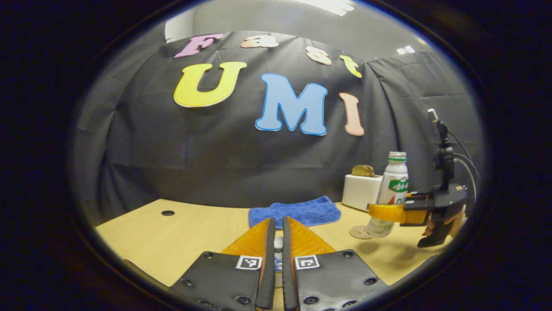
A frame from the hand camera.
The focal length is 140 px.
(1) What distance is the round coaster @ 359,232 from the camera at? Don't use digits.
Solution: twelve inches
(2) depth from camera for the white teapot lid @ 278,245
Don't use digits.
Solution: three inches
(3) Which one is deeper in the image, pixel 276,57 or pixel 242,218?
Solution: pixel 276,57
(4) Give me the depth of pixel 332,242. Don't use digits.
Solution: eleven inches
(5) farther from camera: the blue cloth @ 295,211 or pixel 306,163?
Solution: pixel 306,163
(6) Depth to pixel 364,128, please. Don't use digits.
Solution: twenty-eight inches
